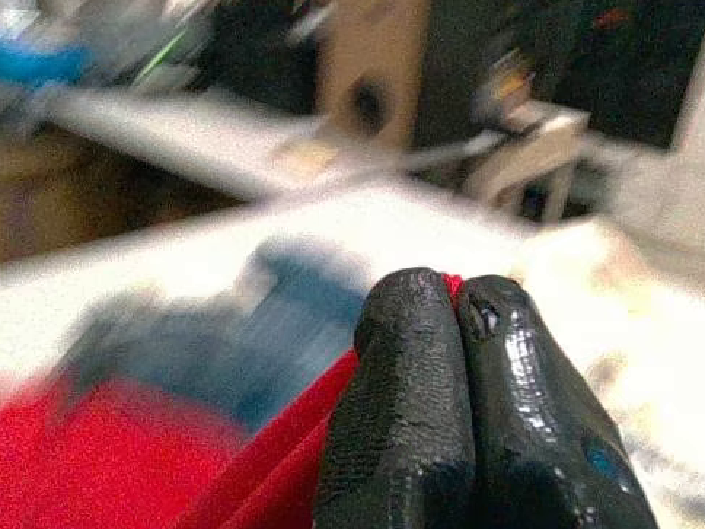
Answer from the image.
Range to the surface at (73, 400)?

0.40 meters.

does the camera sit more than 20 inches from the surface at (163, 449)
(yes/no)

No.

